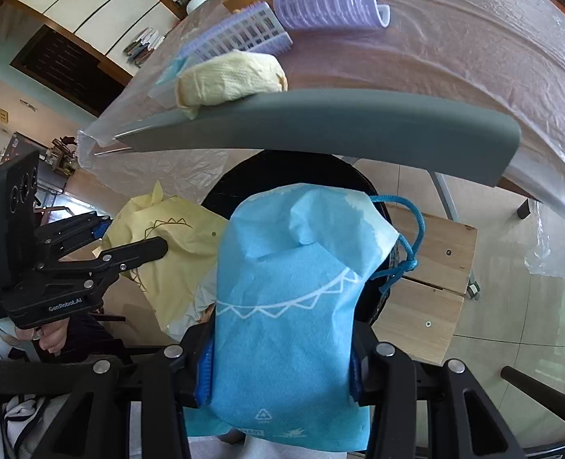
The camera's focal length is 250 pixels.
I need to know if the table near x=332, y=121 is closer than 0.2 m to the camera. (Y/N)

Y.

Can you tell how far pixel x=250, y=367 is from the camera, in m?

0.076 m.

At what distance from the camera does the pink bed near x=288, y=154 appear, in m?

Not in the image.

